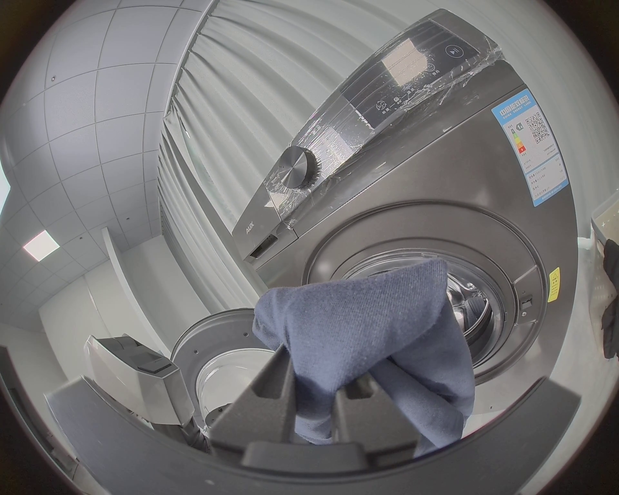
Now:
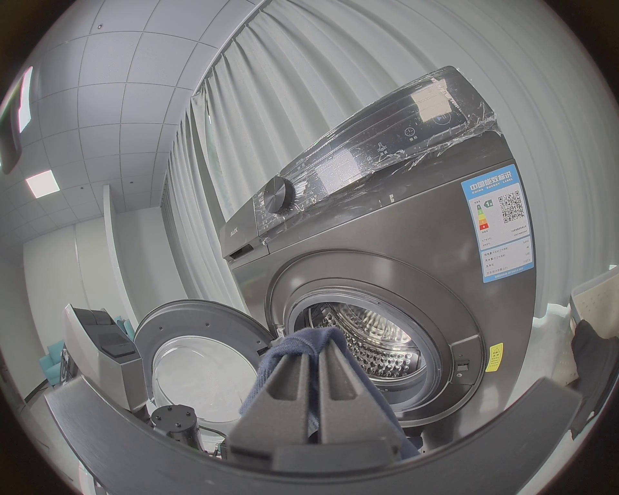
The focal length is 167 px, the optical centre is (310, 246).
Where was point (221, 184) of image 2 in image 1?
[216, 193]
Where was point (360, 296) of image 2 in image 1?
[411, 255]
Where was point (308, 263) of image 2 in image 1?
[346, 234]
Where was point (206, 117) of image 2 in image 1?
[184, 133]
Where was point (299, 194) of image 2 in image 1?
[322, 159]
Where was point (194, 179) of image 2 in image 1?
[188, 197]
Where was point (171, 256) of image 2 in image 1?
[185, 279]
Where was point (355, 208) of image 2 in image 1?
[392, 155]
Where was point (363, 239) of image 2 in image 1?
[409, 188]
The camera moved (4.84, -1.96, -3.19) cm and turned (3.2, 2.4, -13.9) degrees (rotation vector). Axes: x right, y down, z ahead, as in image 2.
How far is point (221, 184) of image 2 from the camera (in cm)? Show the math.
Match in image 1: (216, 193)
Lens distortion: too large to triangulate
Depth by eye: about 135.3 cm
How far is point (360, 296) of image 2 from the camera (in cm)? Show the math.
Match in image 1: (411, 255)
Lens distortion: too large to triangulate
Depth by eye: about 23.4 cm
